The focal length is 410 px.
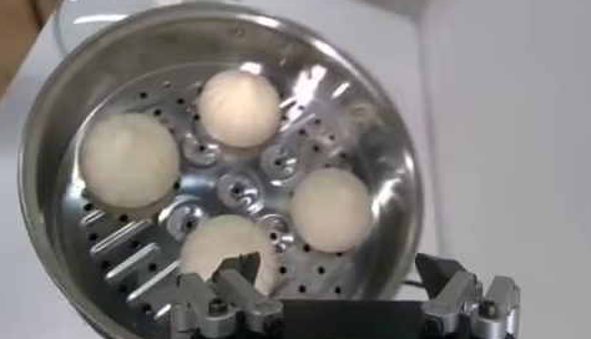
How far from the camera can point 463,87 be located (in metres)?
0.62

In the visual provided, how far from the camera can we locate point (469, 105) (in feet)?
1.97

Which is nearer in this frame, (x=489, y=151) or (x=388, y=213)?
(x=388, y=213)

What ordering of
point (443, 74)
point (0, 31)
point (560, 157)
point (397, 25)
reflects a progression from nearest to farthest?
point (560, 157), point (443, 74), point (397, 25), point (0, 31)

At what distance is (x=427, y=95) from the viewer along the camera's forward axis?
72.0 cm

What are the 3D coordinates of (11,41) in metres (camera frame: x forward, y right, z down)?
(1.389, -0.932, -0.422)

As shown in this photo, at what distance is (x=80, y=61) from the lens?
1.002ft

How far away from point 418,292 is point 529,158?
224mm

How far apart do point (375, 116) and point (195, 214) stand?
0.599 feet

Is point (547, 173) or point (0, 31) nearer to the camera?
point (547, 173)

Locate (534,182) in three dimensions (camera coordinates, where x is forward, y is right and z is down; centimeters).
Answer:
(45.2, 27.5, 1.5)

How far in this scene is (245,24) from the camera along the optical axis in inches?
14.78

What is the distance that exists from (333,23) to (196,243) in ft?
1.83

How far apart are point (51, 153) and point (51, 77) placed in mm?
55

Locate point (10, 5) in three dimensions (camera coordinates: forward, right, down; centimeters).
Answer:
(145.3, -98.0, -56.6)

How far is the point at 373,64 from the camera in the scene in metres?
0.72

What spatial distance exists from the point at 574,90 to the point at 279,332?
1.437 feet

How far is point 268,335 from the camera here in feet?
0.47

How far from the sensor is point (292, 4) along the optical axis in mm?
730

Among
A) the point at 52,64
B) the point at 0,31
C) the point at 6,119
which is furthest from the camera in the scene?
the point at 0,31

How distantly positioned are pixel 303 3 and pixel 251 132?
1.510ft

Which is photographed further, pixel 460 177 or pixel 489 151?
pixel 460 177

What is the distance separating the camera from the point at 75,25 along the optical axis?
58.6cm
